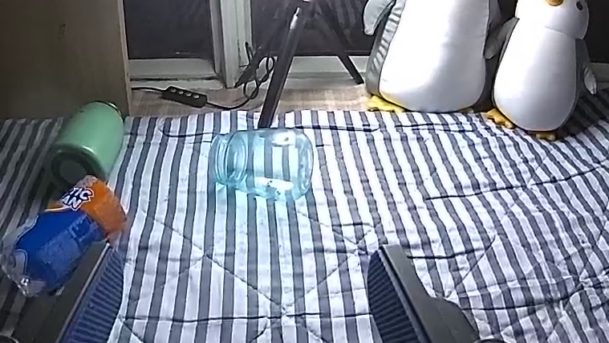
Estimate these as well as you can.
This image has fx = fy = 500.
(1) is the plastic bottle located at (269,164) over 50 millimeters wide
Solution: yep
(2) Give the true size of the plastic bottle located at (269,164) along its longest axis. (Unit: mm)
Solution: 111 millimeters
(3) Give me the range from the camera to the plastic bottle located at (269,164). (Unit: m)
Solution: 0.525 meters
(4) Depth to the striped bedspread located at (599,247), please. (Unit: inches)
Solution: 16.5 inches
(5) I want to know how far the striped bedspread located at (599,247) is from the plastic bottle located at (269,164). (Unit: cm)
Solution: 38.1 centimeters
